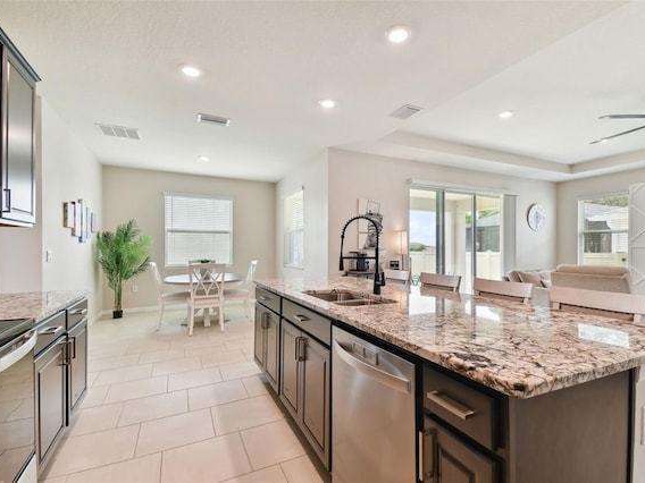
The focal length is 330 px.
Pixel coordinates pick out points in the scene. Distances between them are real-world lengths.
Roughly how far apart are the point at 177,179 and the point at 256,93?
3942 mm

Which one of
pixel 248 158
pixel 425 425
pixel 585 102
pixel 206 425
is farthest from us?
pixel 248 158

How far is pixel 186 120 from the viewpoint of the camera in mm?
3653

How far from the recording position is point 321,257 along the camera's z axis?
4772 millimetres

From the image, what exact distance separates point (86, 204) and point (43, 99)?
6.23 ft

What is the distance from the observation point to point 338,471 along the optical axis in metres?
1.48

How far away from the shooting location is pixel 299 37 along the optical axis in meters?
2.15

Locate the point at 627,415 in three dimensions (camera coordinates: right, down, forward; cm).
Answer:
(94, 54, 96)

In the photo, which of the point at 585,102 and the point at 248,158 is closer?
the point at 585,102

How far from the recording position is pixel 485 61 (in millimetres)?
2329

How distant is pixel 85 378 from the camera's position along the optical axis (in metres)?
2.48

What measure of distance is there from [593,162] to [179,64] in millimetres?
6831

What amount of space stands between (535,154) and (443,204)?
5.73 ft

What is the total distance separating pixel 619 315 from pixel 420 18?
191cm

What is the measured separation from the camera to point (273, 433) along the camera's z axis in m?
2.13

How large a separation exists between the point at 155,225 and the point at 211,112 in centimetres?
346

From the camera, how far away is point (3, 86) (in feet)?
6.12

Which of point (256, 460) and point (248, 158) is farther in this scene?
point (248, 158)

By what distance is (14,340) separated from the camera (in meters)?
1.39

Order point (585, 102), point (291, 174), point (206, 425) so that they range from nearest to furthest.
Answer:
1. point (206, 425)
2. point (585, 102)
3. point (291, 174)

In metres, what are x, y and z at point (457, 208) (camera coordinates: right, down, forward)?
(2.54, -0.63, 5.98)

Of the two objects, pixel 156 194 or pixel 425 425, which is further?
pixel 156 194

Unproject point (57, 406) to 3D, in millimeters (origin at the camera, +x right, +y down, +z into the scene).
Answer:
(-1475, 923, 1895)
